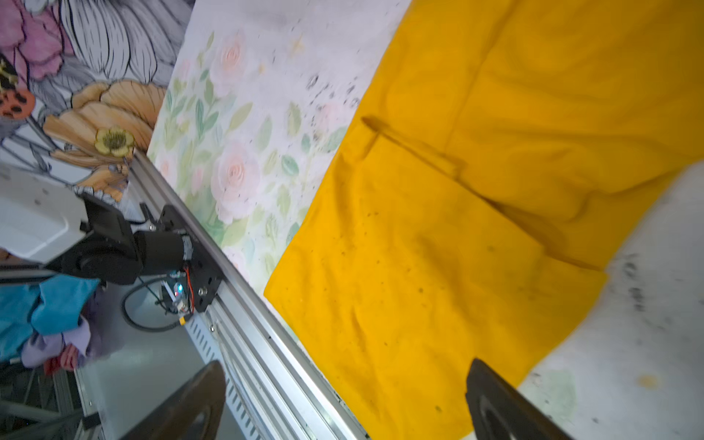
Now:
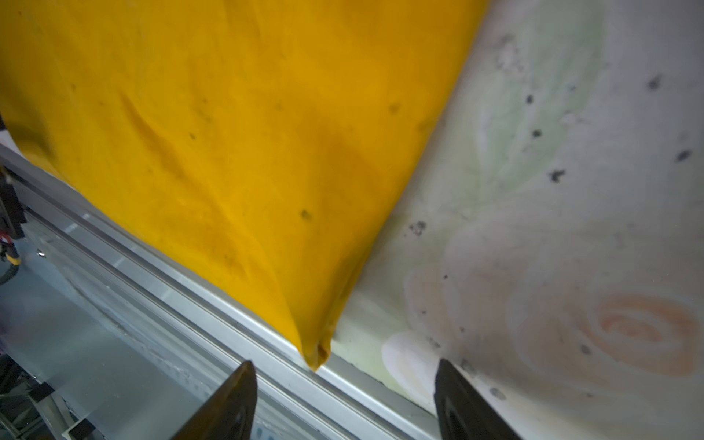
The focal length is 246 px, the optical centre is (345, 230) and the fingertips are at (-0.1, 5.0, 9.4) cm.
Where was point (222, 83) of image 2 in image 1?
[415, 333]
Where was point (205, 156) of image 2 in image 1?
[390, 353]
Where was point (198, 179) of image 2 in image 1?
[371, 354]
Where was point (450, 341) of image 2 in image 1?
out of view
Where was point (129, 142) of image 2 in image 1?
[345, 325]
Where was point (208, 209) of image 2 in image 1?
[368, 369]
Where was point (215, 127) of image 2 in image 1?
[398, 345]
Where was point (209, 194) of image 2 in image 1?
[373, 362]
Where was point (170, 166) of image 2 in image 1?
[361, 345]
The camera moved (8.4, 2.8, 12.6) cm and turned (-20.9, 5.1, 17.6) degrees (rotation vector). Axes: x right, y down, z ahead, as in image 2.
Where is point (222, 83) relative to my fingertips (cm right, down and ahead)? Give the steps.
In image 1: (415, 333)
Lens distortion: small
Without the rotation = (415, 333) rotated by (20.9, -5.1, -17.6) degrees = (401, 218)
Parallax in x = 401 − 222 = 179 px
Pixels from centre = 401 − 345 = 56 px
Depth = (focal length × move right − pixels from centre × move ahead) ÷ parallax = (246 × 8.4 − 56 × 12.6) ÷ 179 = (2066.4 − 705.6) ÷ 179 = 1360.8 ÷ 179 = 7.6 cm
Right of the camera ≈ -3.8 cm
Down from the camera ≈ -4.3 cm
From the fingertips = (right, down, depth) − fingertips = (-3.8, -4.3, 7.6) − (-0.1, 5.0, 9.4) = (-3.7, -9.3, -1.8) cm
Between the fingers? no
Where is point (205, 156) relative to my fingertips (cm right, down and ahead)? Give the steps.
In image 1: (390, 353)
Lens distortion: small
Without the rotation = (390, 353) rotated by (20.9, -5.1, -17.6) degrees = (383, 241)
Parallax in x = 383 − 205 = 178 px
Pixels from centre = 383 − 345 = 38 px
Depth = (focal length × move right − pixels from centre × move ahead) ÷ parallax = (246 × 8.4 − 38 × 12.6) ÷ 178 = (2066.4 − 478.8) ÷ 178 = 1587.6 ÷ 178 = 8.9 cm
Right of the camera ≈ -5.1 cm
Down from the camera ≈ -2.5 cm
From the fingertips = (right, down, depth) − fingertips = (-5.1, -2.5, 8.9) − (-0.1, 5.0, 9.4) = (-5.0, -7.5, -0.5) cm
Between the fingers? no
